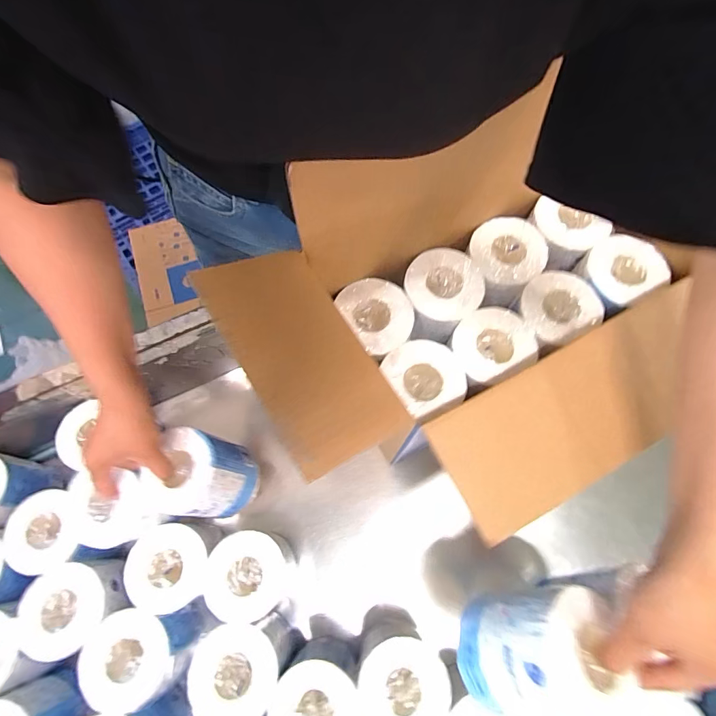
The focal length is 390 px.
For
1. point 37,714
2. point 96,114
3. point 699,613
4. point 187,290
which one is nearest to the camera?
point 96,114

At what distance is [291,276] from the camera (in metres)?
0.34

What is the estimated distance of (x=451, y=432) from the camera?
1.028 feet

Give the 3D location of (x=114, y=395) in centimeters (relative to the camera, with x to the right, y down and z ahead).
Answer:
(-24.7, 3.8, 40.3)

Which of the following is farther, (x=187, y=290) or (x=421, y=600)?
(x=187, y=290)

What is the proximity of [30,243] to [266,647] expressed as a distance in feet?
1.51

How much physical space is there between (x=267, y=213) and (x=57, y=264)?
184 mm

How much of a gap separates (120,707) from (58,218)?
19.57 inches

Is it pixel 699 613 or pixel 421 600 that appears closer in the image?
pixel 699 613

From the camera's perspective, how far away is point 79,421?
551 millimetres

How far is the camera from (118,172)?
0.803 ft

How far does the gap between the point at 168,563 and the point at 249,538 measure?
0.10 metres

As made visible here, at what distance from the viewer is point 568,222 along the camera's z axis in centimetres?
51.6

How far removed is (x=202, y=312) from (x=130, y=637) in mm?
395

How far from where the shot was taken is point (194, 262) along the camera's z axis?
1583 mm

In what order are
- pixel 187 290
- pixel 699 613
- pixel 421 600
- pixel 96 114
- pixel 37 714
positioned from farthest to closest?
pixel 187 290 → pixel 421 600 → pixel 37 714 → pixel 699 613 → pixel 96 114

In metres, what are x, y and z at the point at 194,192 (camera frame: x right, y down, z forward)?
(-0.163, -0.164, 0.399)

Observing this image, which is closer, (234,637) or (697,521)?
(697,521)

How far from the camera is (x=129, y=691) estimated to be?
42.4 centimetres

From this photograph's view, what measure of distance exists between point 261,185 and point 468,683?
465 mm

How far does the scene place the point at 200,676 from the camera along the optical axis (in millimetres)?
428

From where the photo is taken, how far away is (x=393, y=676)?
425mm

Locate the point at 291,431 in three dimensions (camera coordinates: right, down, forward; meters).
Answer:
(-0.046, 0.051, 0.274)
